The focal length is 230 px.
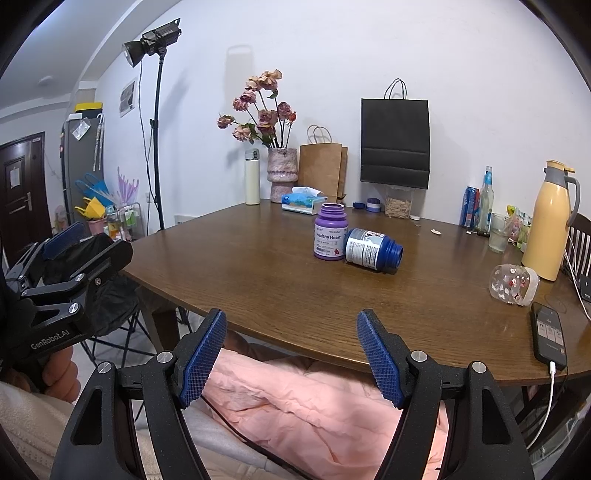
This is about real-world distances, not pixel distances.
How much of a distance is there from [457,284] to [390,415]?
27.2cm

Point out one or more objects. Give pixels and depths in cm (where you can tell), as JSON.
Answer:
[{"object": "blue bottle", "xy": [373, 250], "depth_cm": 35.9}, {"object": "purple bottle", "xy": [330, 233], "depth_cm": 40.4}, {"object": "phone", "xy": [549, 339]}, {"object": "yellow jug", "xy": [549, 222]}, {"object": "clear cup", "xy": [513, 285]}, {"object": "brown table", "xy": [281, 295], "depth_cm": 31.5}]

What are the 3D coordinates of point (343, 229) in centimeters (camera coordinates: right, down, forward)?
(9.4, -3.8, 40.6)

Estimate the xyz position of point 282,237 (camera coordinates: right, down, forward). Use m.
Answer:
(-0.023, -0.032, 0.552)

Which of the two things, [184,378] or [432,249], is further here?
[432,249]

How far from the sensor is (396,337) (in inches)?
3.40

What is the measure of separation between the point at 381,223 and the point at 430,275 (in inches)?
13.99

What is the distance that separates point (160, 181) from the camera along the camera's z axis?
1.426 metres

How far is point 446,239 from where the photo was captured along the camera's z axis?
0.572 meters

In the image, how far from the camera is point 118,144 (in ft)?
5.205

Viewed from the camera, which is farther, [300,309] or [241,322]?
[300,309]

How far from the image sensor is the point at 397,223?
0.697 meters

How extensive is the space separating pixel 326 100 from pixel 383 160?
38.6cm

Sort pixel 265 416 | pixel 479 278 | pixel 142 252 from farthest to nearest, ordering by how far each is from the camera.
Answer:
pixel 142 252 → pixel 479 278 → pixel 265 416

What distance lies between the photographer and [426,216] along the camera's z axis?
0.817 m

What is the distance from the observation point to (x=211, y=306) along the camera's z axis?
0.939 ft

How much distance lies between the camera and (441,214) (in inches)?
30.74

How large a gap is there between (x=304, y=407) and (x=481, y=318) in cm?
27.5
